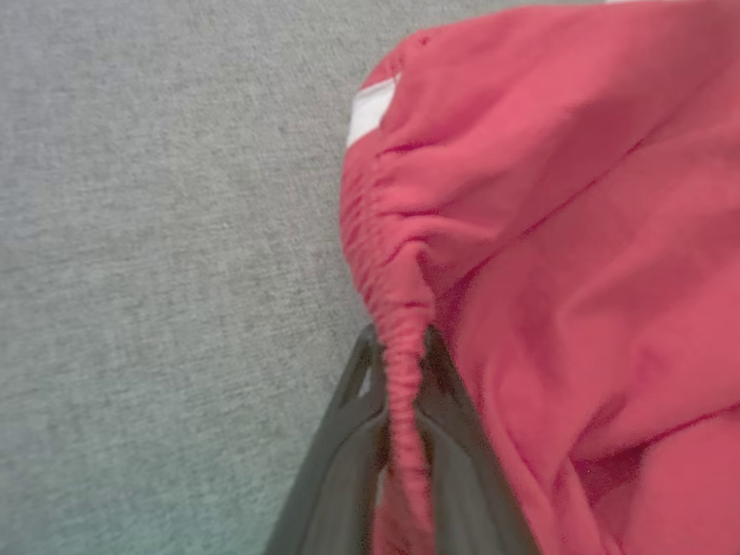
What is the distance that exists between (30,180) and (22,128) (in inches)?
0.72

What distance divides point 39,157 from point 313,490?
0.371 ft

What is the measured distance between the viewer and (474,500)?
62 millimetres

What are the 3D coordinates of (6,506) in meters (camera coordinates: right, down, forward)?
(-0.069, 0.044, 0.087)

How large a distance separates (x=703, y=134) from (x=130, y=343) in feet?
0.481

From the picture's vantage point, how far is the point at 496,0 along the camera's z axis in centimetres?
20.0

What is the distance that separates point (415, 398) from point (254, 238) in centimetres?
6.4

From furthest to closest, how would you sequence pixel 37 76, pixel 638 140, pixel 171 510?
1. pixel 37 76
2. pixel 638 140
3. pixel 171 510

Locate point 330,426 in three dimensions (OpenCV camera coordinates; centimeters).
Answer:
(-0.6, 2.4, 7.5)

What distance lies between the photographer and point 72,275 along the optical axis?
109mm

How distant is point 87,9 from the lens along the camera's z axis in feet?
0.504

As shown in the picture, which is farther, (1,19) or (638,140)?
(1,19)

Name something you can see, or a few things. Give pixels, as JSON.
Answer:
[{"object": "gathered elastic waistband", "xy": [387, 265]}]

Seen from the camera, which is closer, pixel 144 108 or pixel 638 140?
pixel 638 140

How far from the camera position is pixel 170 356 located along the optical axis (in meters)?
0.105

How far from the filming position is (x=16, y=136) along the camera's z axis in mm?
124

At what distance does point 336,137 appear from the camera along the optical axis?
143mm

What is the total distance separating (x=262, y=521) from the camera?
0.095 metres
